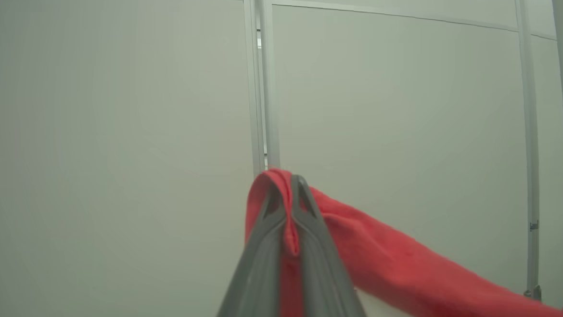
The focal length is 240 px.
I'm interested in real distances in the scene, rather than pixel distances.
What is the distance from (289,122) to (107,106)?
1.412 feet

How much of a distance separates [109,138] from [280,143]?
39.6 cm

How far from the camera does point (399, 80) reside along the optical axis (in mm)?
704

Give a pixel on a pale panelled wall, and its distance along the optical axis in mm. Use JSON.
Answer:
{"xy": [128, 102], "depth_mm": 547}

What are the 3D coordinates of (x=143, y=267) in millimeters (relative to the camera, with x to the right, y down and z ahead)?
(-318, 251, 560)

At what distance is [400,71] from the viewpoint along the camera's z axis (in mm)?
704

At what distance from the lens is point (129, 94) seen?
0.55 meters

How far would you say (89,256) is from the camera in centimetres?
53.3

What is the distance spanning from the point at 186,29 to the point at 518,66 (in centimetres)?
114.3

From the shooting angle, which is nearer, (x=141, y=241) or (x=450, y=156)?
(x=141, y=241)

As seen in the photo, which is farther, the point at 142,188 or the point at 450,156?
the point at 450,156

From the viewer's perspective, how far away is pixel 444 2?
2.391 ft

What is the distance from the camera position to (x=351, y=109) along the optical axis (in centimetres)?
67.6

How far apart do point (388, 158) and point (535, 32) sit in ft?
2.64

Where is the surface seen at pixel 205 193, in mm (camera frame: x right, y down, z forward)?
(-186, 86, 592)

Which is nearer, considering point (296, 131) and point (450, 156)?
point (296, 131)

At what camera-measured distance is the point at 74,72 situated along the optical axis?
520 mm

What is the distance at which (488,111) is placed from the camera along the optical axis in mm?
767
